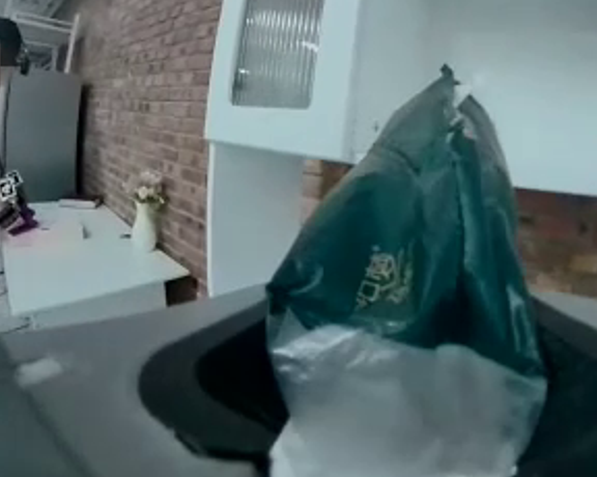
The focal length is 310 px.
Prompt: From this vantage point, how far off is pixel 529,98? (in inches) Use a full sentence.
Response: In camera coordinates, pixel 529,98 has a depth of 15.5 in.

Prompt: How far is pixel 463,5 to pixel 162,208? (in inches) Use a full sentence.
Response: Taking depth into account, pixel 463,5 and pixel 162,208 are 55.0 in apart.

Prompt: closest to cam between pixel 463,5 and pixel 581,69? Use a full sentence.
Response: In the depth comparison of pixel 463,5 and pixel 581,69, the closer one is pixel 581,69.

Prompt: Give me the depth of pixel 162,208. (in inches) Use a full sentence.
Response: From where the picture was taken, pixel 162,208 is about 56.7 in away.

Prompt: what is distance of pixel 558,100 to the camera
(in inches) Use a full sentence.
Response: Pixel 558,100 has a depth from the camera of 14.2 in.

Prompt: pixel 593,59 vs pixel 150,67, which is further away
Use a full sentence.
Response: For pixel 593,59 versus pixel 150,67, the deeper object is pixel 150,67.

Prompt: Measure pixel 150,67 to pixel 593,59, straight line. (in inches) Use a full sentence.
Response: The distance separating pixel 150,67 and pixel 593,59 is roughly 68.3 in.

